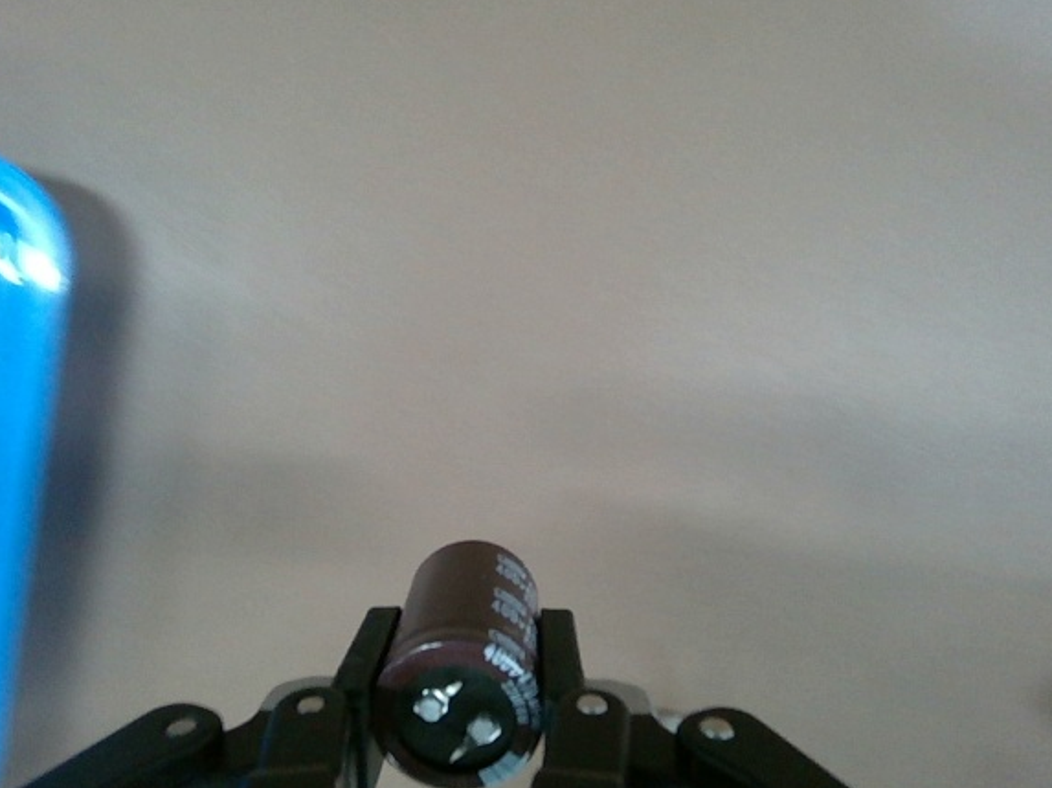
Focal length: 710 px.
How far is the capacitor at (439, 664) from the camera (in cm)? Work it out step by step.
Actual size ≈ 2.6 cm
Edges: (386, 664), (535, 664)
Size in pixels = 535 - 386 = 149 px
Distance = focal length × actual size / size in pixels = 710 × 2.6 / 149 = 12.4 cm
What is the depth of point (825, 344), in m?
0.298
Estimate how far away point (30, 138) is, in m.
0.278
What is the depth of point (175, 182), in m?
0.282
